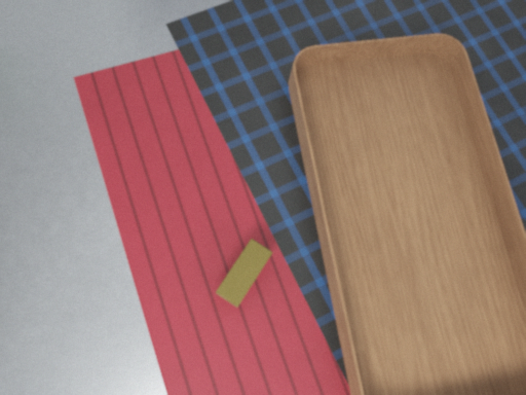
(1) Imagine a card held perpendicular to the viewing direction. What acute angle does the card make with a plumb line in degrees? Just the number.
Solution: 73
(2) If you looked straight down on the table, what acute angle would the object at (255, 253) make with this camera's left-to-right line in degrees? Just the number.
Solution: 57
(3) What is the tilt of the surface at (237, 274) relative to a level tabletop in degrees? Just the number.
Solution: 0
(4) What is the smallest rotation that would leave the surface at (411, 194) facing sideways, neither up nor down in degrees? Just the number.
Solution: 90
